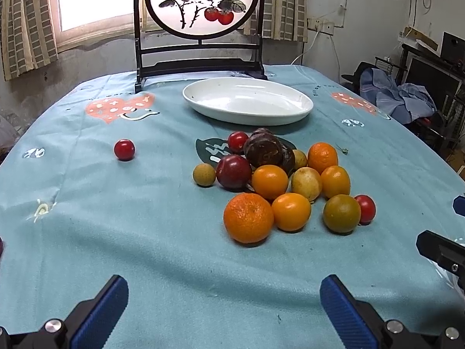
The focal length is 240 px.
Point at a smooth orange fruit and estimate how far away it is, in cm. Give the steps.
Location: (247, 215)
Edges: (223, 218), (273, 218)
Span in the image = 273 − 223 = 50 px
Physical span ≈ 4.3 cm
Distance = focal length × physical span / span in the image = 240 × 4.3 / 50 = 20.6 cm
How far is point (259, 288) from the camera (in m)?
0.165
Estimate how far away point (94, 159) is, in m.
0.302
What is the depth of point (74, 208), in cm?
23.2
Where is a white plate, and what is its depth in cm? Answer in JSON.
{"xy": [247, 101], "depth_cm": 46.2}
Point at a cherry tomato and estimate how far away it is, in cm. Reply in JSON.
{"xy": [368, 206], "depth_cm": 21.9}
